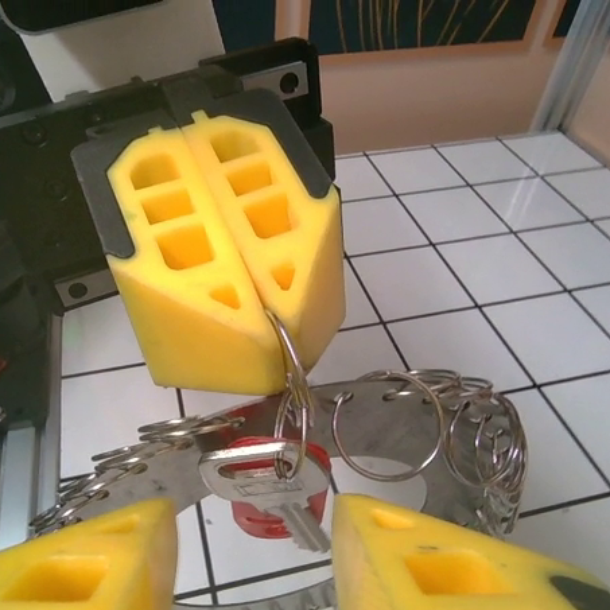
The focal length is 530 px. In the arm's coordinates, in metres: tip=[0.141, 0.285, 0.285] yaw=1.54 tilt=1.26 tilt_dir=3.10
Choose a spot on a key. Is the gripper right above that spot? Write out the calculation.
Key: at (230, 477)
Going straight down, the gripper lands: below the picture
Offset right in the picture ≈ -0.004 m
Offset up in the picture ≈ 0.014 m
Picture right, in the arm's axes = (cos(yaw), sin(yaw)) = (cos(1.54), sin(1.54)) = (0.031, 1.000)
Picture up, in the arm's axes = (-sin(yaw), cos(yaw)) = (-1.000, 0.031)
Move = offset right · picture right + offset up · picture up = -0.004 · (0.031, 1.000) + 0.014 · (-1.000, 0.031) = (-0.014, -0.004) m
Goal = tip + move = (0.141, 0.285) + (-0.014, -0.004) = (0.127, 0.281) m
Distance to move = √((-0.014)² + (-0.004)²) = 0.015 m
Lined up (within 0.02 m)? 0.015 < 0.02, so yes
